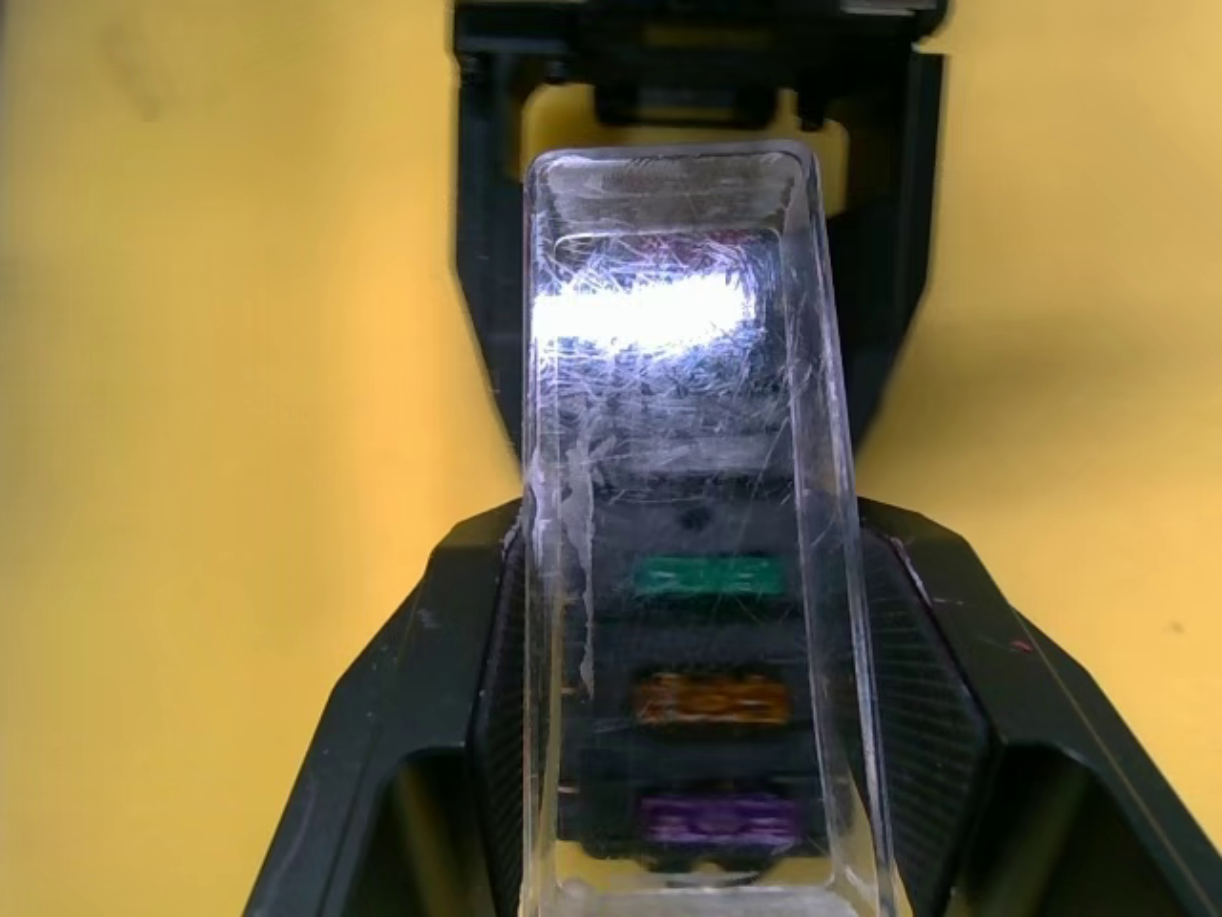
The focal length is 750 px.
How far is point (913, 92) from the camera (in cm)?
11.7
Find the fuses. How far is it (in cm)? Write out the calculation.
Pixel: (711, 575)
Edges: (634, 576), (781, 576)
Size in the image = 781 - 634 = 147 px
True size ~ 1.8 cm
Distance from the camera = focal length * true size / size in the image = 750 * 1.8 / 147 = 9.2 cm
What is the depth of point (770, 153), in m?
0.094
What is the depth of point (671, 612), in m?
0.090
